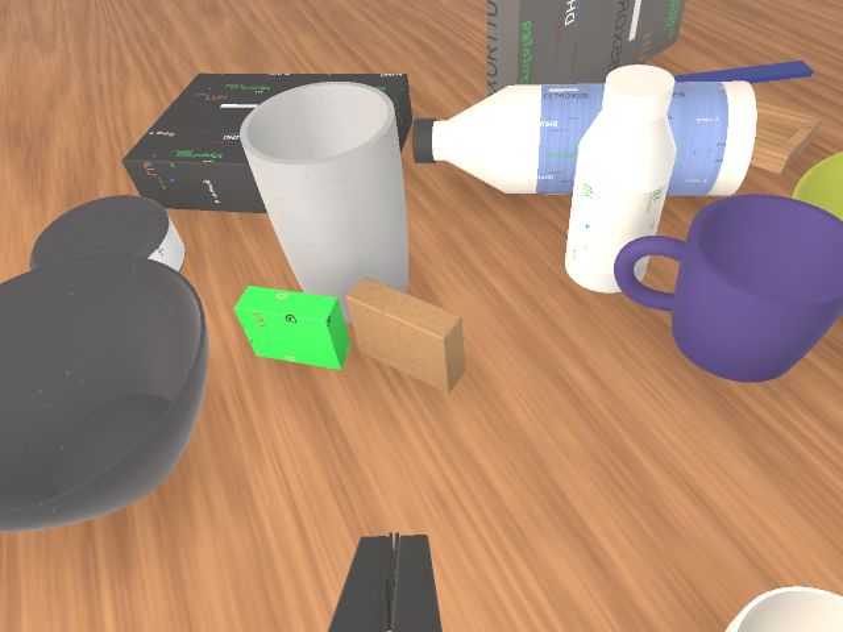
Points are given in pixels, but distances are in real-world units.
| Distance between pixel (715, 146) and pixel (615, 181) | 10.1 cm |
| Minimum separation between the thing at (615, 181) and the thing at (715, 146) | 2.3 cm |
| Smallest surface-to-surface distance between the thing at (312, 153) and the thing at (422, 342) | 0.7 cm |
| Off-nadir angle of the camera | 42 degrees |
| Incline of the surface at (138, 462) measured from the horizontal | 73 degrees |
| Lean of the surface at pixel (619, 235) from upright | 0 degrees |
